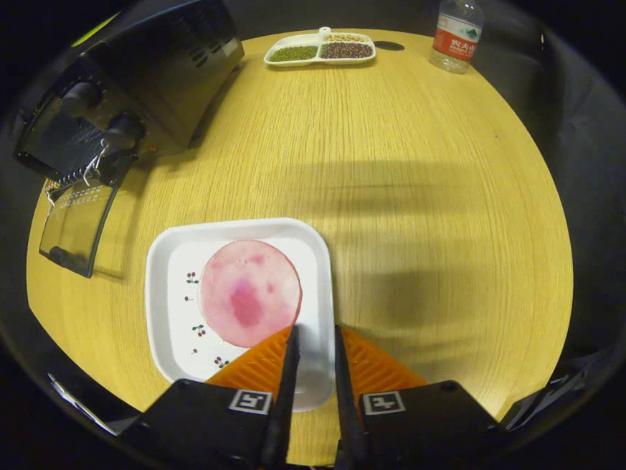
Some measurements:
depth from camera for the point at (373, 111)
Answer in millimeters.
192 millimeters

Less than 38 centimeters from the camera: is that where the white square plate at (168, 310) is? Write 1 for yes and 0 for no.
1

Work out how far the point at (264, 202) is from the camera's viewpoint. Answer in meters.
0.169 meters

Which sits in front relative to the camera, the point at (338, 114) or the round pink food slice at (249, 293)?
The round pink food slice at (249, 293)

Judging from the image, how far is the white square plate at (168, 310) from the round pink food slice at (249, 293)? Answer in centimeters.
8.1 centimeters

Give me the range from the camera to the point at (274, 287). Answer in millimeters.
143 millimeters

